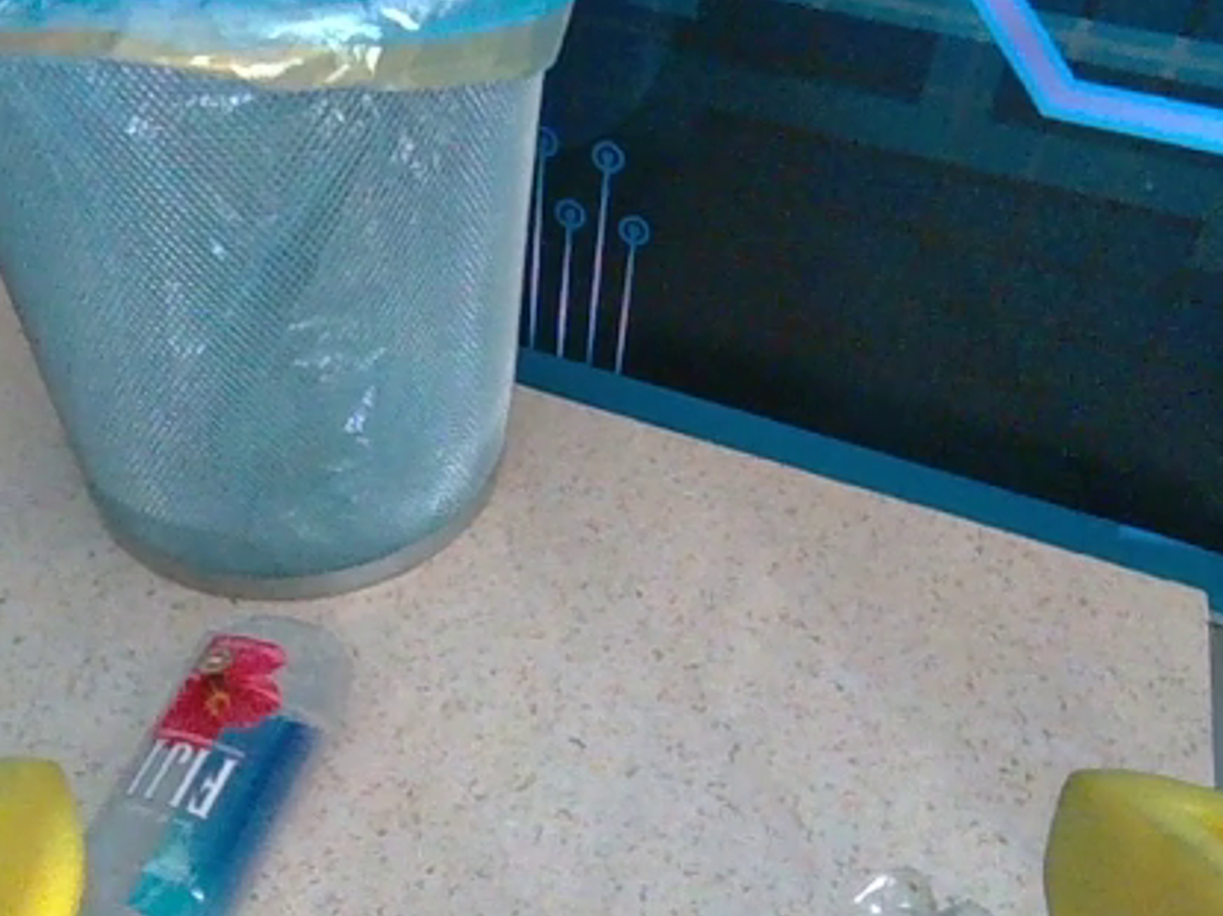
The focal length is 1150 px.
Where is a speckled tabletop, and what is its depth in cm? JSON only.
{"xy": [779, 646], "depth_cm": 51.9}
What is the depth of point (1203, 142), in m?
0.47
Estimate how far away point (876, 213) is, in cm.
55.2
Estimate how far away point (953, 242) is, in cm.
54.5
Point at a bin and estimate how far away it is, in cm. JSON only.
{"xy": [278, 293], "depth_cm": 41.2}
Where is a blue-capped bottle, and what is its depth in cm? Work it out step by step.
Location: (190, 817)
Opposite edges: (106, 799), (248, 872)
Size in the image = sqrt((248 - 106)**2 + (872 - 799)**2) = 160 px
Actual size ~ 5.5 cm
Distance from the camera = focal length * actual size / size in the image = 1150 * 5.5 / 160 = 39.5 cm
